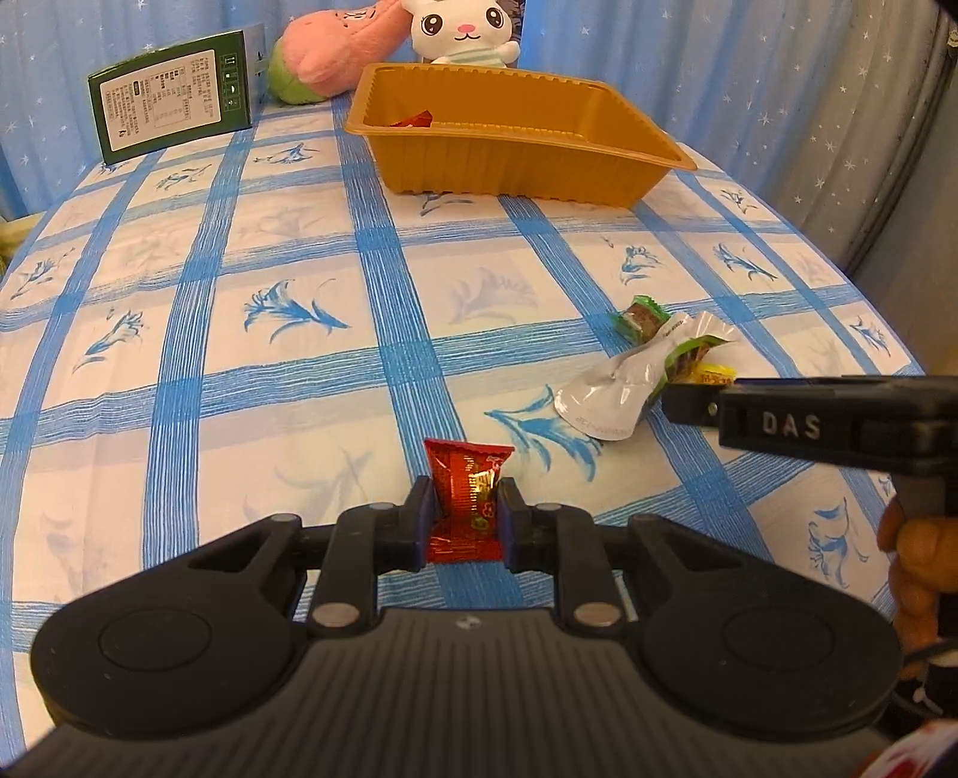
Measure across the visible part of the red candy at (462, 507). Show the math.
Actual size ≈ 4.2 cm
Edges: (457, 562), (469, 443)
Size in the image = √((469 − 457)² + (562 − 443)²) = 120 px
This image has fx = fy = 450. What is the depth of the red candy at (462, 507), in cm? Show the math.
Distance = focal length × actual size / size in the image = 450 × 4.2 / 120 = 15.8 cm
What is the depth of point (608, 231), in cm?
31.9
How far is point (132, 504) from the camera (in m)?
0.149
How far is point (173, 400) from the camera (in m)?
0.186
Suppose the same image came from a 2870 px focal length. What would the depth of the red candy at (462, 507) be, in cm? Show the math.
Distance = focal length × actual size / size in the image = 2870 × 4.2 / 120 = 100.5 cm
